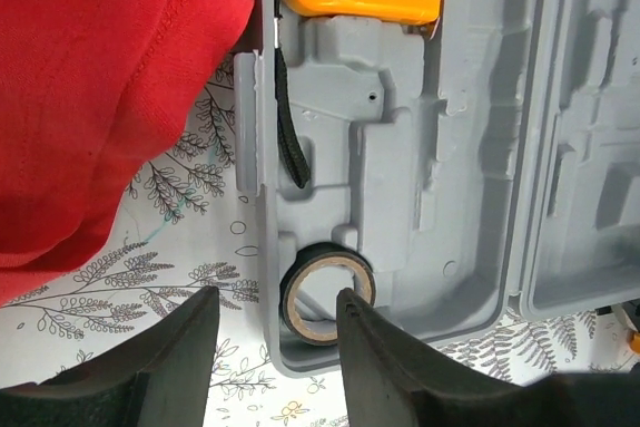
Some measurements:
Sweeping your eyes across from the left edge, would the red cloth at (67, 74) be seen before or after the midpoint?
before

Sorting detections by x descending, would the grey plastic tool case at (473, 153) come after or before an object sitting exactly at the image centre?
before

